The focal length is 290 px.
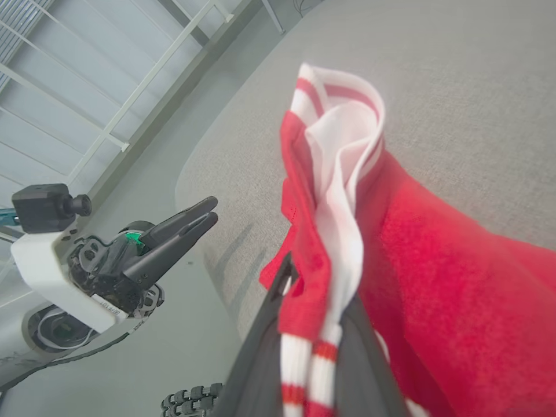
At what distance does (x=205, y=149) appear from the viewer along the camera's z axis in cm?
51.9

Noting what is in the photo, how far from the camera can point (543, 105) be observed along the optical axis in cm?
17.4

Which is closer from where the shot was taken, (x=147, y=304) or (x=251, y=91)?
(x=147, y=304)

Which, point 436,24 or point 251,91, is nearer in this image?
point 436,24

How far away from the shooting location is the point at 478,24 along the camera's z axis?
26.0 cm

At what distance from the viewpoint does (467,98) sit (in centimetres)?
21.7

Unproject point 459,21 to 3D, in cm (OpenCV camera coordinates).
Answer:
(19.4, -20.2, 28.1)

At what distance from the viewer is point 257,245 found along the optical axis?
0.300 meters

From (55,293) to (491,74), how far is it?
0.381 meters

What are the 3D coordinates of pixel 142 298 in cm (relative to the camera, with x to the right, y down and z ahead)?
(-11.5, 7.7, 25.5)

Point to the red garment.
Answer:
(435, 273)

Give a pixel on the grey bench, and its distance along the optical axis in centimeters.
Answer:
(517,104), 18.6 centimeters

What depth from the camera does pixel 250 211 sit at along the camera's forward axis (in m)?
0.336

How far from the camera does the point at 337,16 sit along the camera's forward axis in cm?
48.9

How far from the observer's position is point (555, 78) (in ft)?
0.581

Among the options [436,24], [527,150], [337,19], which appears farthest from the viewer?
[337,19]

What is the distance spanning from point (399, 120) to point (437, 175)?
0.257 ft

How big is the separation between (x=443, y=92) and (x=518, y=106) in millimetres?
64

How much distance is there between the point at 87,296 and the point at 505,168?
1.011ft
